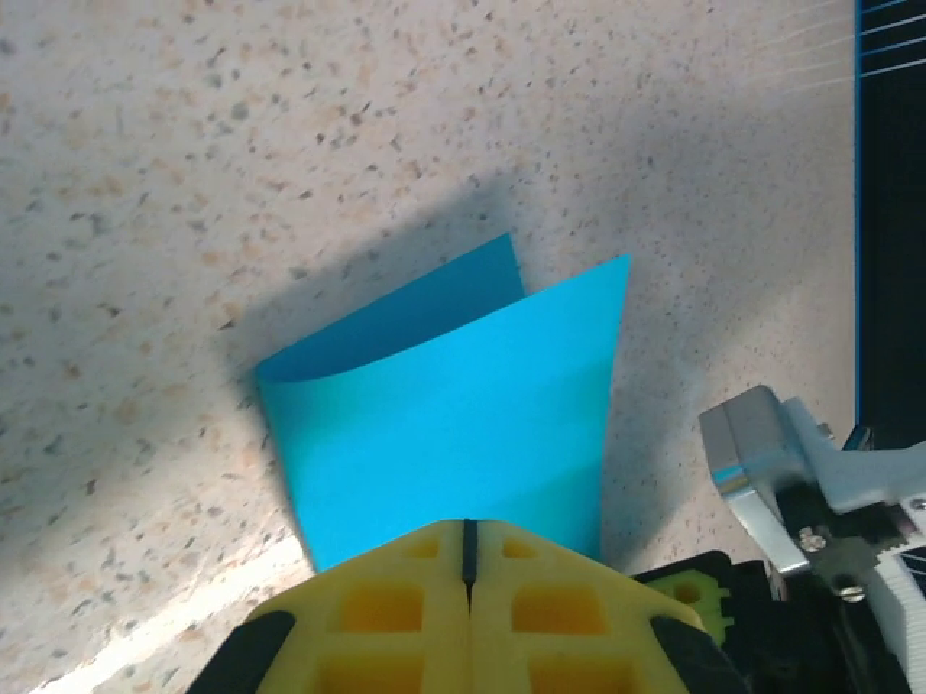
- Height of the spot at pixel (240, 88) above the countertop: 0.0 inches
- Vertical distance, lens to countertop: 4.6 inches
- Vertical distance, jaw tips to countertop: 2.1 inches
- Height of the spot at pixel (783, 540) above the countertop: 3.0 inches
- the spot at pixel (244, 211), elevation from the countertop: 0.0 inches
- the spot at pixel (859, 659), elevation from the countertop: 3.5 inches
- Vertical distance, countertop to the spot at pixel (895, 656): 3.8 inches
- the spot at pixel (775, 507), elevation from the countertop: 2.9 inches
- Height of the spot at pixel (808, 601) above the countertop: 2.9 inches
